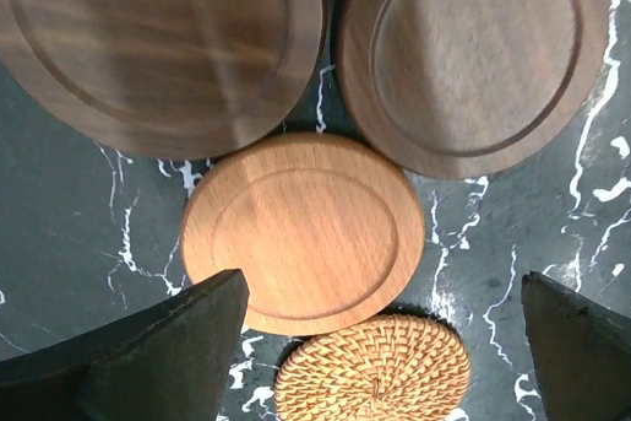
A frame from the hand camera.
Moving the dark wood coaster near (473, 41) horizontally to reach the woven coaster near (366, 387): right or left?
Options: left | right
left
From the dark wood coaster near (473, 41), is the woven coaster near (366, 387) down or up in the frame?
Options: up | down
down
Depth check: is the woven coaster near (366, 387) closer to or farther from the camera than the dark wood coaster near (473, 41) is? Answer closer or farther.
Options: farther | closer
farther
